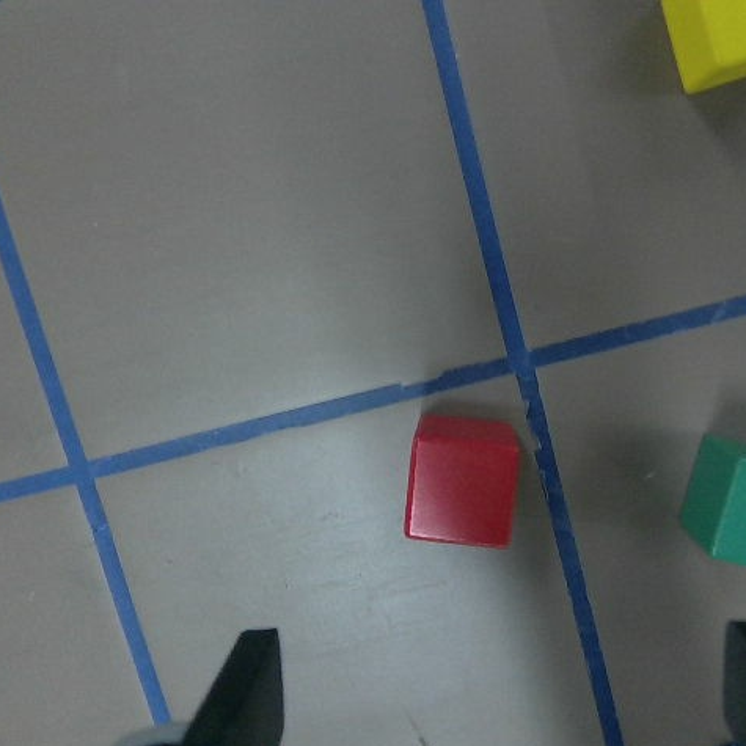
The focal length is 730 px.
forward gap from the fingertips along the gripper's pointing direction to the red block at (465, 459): 16.2 centimetres.
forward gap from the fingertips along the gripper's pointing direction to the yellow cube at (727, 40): 16.4 centimetres.
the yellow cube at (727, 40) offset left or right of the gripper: 10.8 centimetres right.
